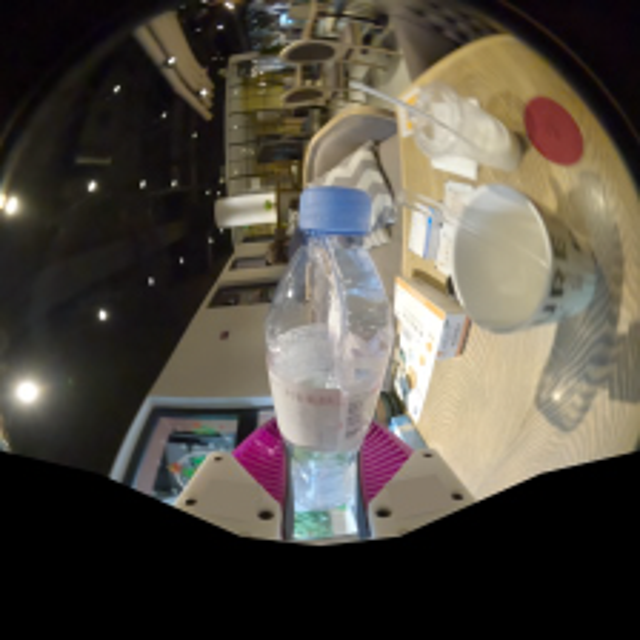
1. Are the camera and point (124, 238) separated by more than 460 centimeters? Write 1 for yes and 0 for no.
0
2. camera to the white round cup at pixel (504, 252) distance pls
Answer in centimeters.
About 14.0 centimeters.
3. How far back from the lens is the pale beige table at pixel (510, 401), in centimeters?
About 22.2 centimeters.
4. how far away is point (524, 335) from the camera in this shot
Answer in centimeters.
About 20.5 centimeters.
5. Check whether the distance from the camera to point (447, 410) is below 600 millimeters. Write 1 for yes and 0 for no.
1
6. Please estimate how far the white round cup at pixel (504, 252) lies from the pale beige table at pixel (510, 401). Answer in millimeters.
About 193 millimeters.
